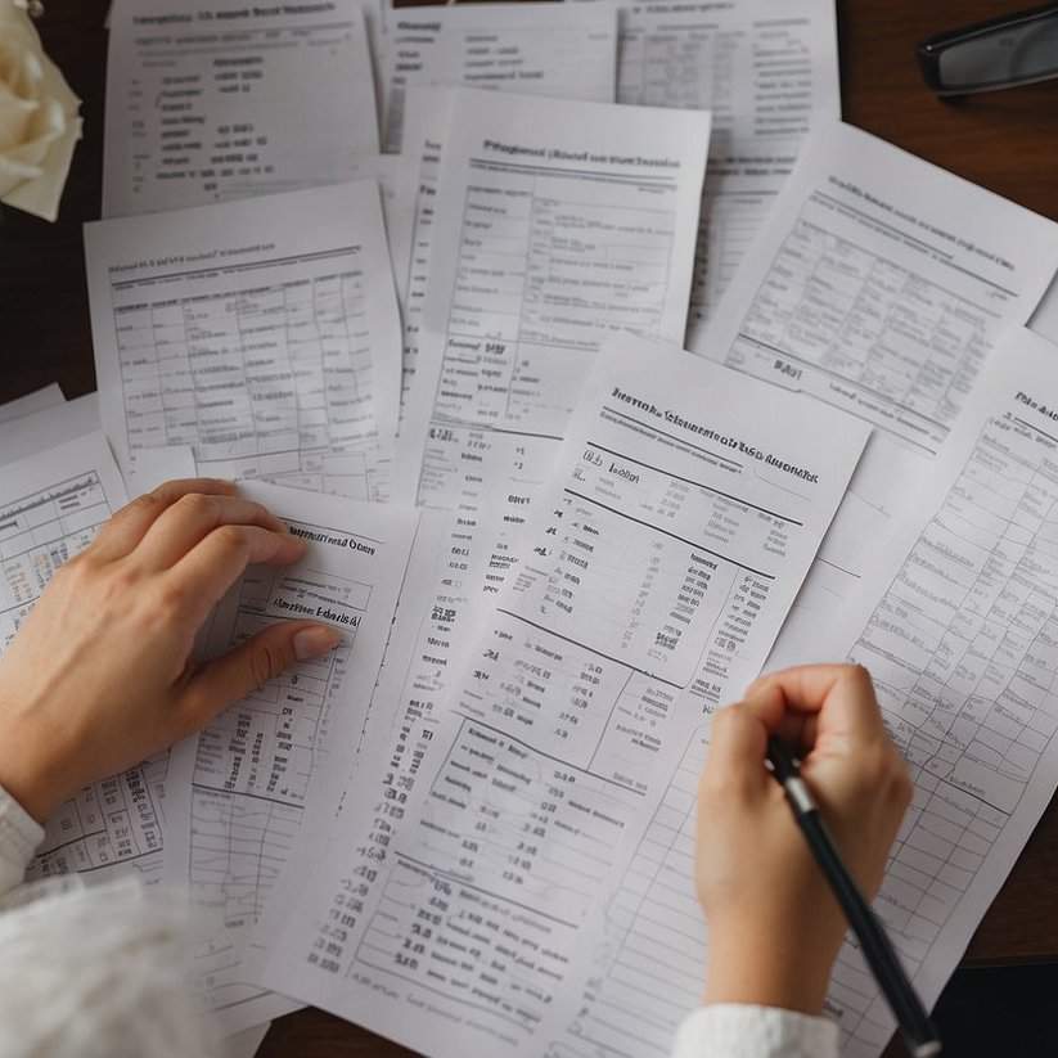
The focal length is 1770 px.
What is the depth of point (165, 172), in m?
0.82
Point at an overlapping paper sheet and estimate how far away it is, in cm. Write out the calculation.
Pixel: (881, 324)
Opposite edges: (811, 657), (913, 157)
Size in pixels = √((913 − 811)² + (657 − 157)²) = 510 px
Physical size ≈ 23.0 cm
Distance = focal length × physical size ÷ size in pixels = 1770 × 23.0 ÷ 510 = 79.8 cm
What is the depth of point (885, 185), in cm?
80.8
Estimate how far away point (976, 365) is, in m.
0.79
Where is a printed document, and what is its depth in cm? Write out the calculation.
Pixel: (523, 331)
Opposite edges: (408, 765), (598, 103)
Size in pixels = √((598 − 408)² + (765 − 103)²) = 689 px
Physical size ≈ 31.2 cm
Distance = focal length × physical size ÷ size in pixels = 1770 × 31.2 ÷ 689 = 80.2 cm
